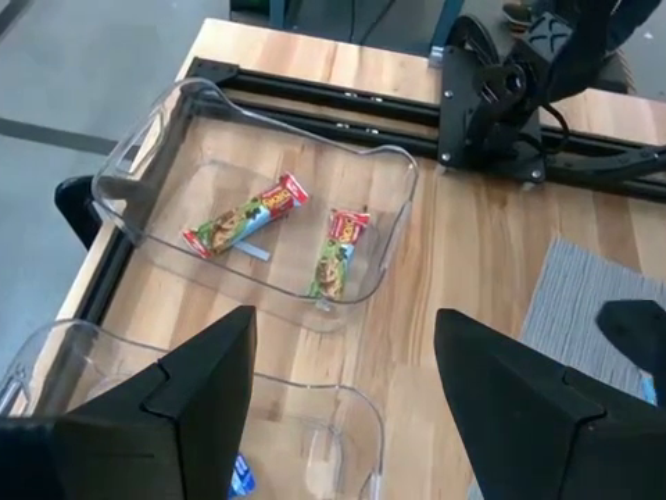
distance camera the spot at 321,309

Estimated at 44.9 cm.

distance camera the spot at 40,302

Estimated at 129.1 cm.

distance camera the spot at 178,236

Estimated at 47.2 cm.

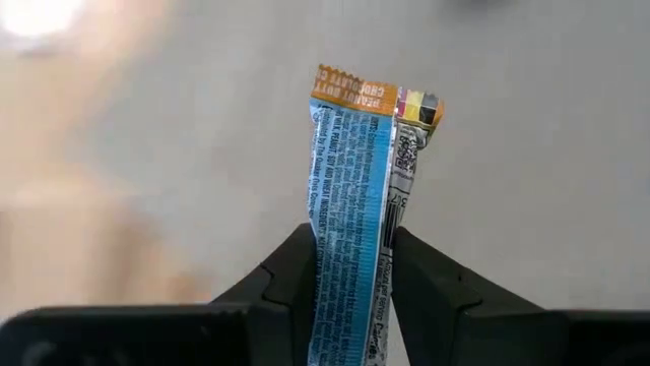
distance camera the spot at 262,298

Estimated at 6.1 cm.

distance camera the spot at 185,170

Estimated at 21.7 cm.

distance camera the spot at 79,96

Estimated at 22.8 cm.

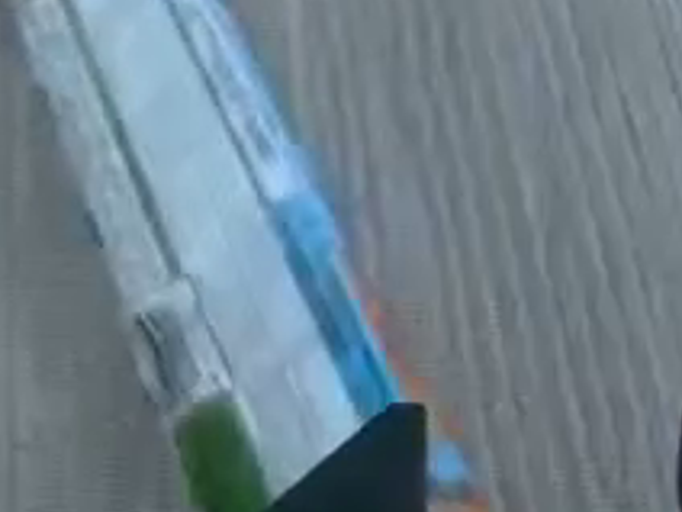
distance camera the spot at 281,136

Estimated at 15.4 cm.

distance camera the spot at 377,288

Estimated at 15.7 cm.

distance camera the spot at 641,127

Estimated at 15.6 cm.

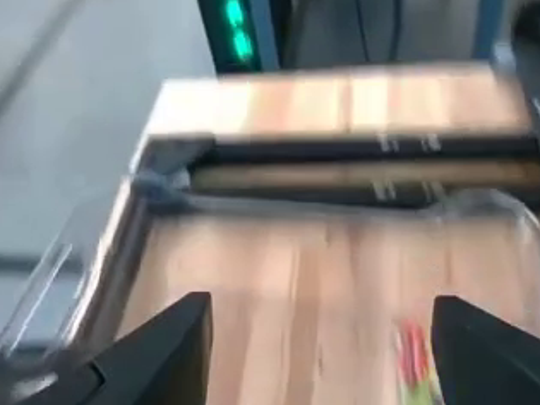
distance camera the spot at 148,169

Estimated at 47.9 cm.

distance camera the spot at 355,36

Estimated at 200.8 cm.

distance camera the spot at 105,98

Estimated at 223.6 cm.

